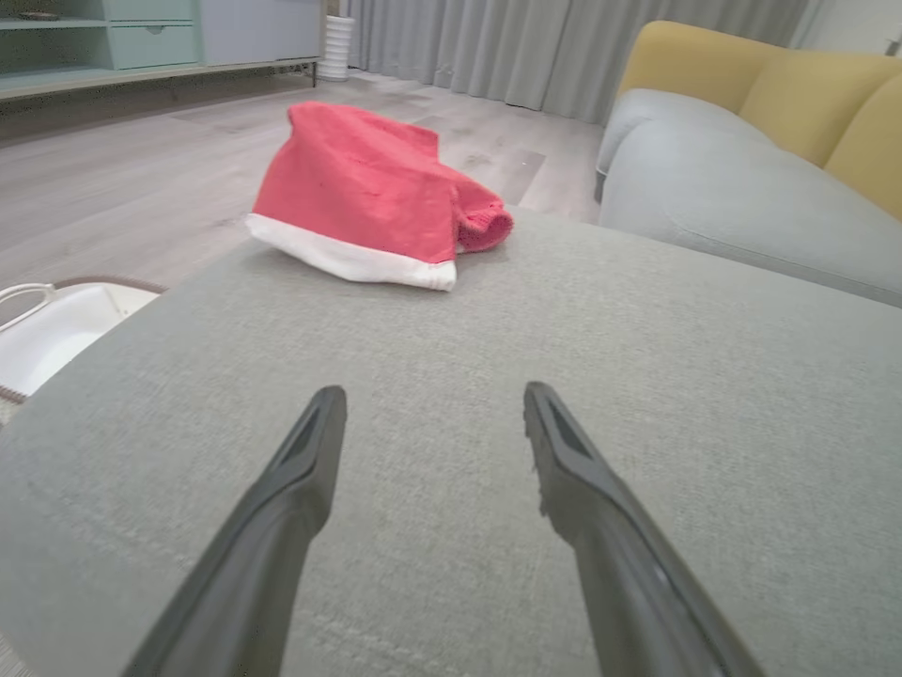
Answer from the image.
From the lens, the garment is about 30 cm away.
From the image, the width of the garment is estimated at 18 cm.
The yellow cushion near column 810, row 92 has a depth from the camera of 162 cm.
